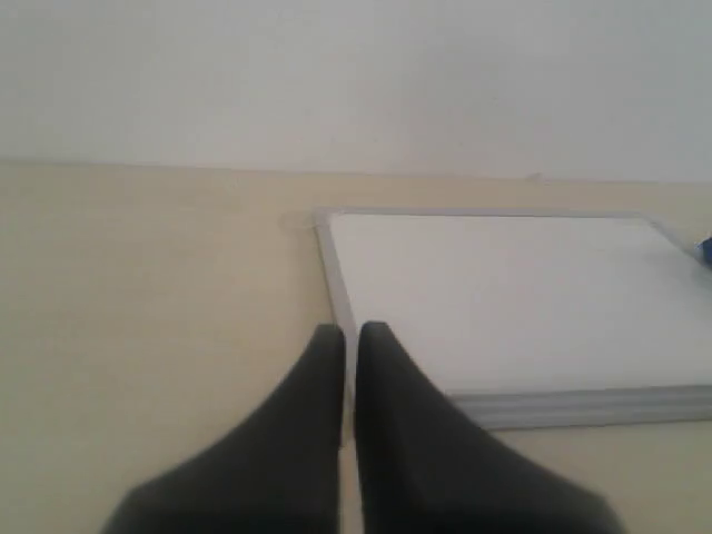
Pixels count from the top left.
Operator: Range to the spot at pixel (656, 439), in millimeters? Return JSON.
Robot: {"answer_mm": 363}
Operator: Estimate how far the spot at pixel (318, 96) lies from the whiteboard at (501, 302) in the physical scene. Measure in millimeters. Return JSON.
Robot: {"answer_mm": 324}
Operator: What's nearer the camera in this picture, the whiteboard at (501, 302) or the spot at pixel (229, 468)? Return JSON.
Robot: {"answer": "spot at pixel (229, 468)"}
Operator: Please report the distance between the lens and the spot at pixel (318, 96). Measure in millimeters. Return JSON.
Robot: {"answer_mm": 643}
